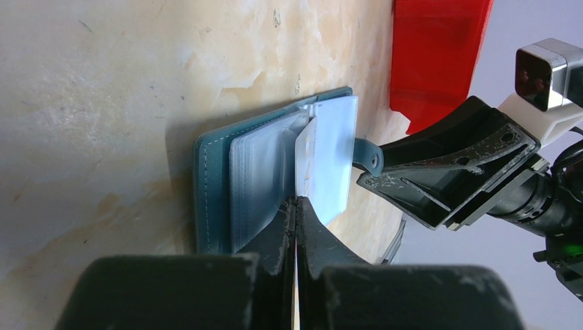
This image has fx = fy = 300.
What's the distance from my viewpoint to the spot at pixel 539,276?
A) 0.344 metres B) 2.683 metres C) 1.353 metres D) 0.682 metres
D
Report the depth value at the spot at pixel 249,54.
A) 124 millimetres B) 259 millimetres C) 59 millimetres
A
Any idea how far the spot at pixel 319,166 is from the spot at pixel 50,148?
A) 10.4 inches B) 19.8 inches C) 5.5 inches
C
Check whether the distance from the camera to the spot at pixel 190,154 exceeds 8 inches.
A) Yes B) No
B
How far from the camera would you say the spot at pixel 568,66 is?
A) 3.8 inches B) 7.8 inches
B
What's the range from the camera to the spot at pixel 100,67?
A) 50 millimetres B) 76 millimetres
B
